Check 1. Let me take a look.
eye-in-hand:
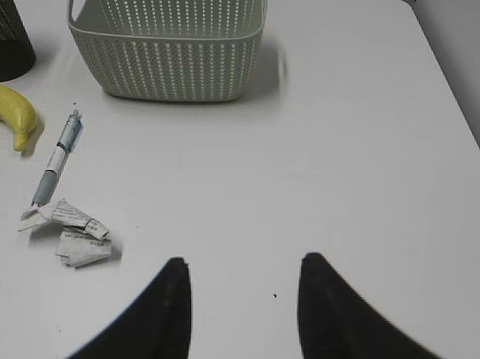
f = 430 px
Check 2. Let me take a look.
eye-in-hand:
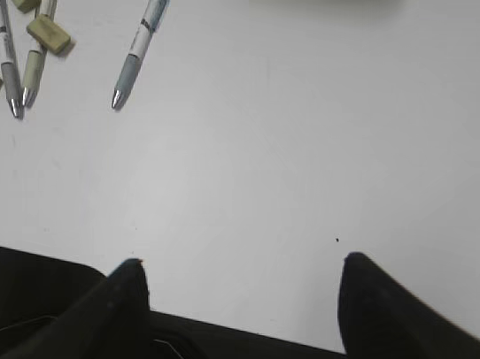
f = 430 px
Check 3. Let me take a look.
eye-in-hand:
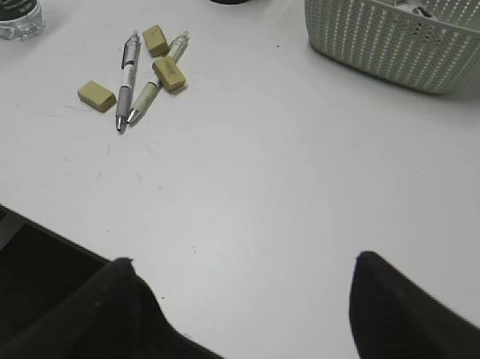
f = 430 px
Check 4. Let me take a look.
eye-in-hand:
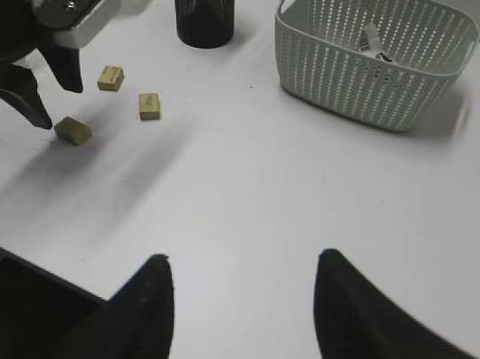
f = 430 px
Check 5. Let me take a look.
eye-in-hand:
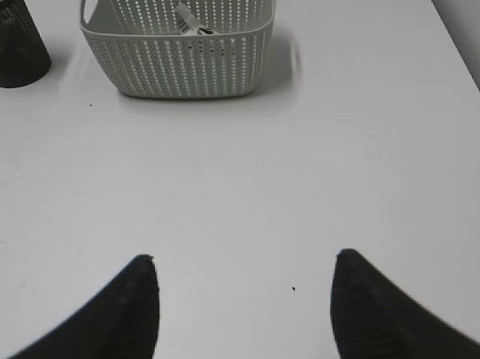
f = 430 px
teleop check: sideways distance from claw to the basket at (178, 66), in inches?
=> 2.5 to the left
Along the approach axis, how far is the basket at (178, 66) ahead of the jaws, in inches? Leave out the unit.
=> 14.8
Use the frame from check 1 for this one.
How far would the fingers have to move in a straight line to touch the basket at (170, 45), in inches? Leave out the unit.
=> 14.3
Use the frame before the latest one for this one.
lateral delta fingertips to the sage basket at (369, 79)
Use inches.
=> 5.2 to the right
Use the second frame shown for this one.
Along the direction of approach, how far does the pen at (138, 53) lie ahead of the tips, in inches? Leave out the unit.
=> 12.9
